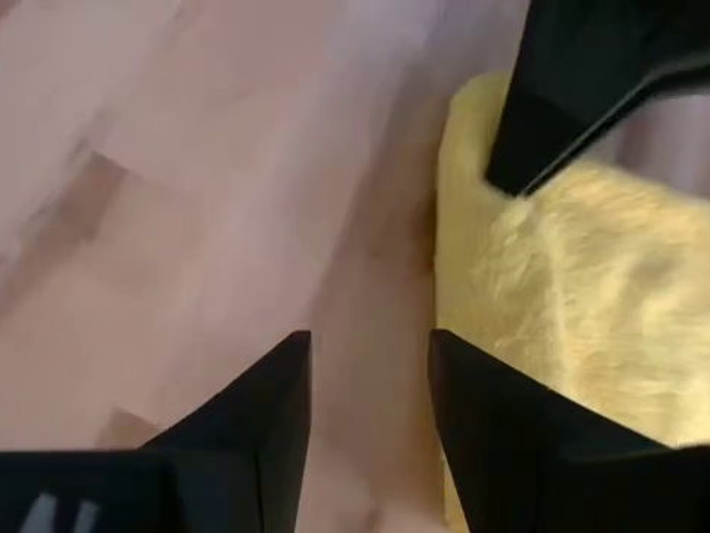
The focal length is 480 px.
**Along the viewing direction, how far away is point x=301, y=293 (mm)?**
148 millimetres.

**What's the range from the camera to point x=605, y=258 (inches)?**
7.5 inches.

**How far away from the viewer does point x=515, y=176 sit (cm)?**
16.3 centimetres.

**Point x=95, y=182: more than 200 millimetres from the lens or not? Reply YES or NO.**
NO.

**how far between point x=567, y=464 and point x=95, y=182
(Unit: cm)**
13.5 centimetres.

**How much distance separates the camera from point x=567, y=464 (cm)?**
5.6 centimetres.

